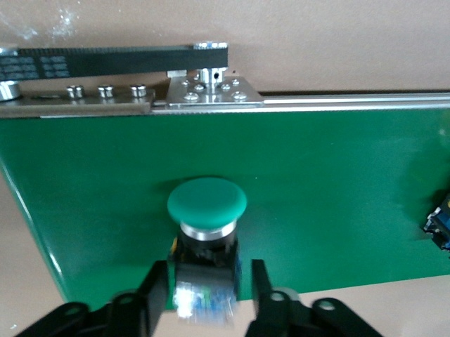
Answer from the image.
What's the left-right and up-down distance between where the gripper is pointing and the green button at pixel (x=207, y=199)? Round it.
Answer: 0.00 m left and 0.05 m up to line up with the green button at pixel (x=207, y=199).
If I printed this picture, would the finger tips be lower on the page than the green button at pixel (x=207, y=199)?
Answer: Yes.
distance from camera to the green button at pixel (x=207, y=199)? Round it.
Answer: Looks like 0.14 m.
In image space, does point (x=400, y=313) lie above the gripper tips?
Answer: No.
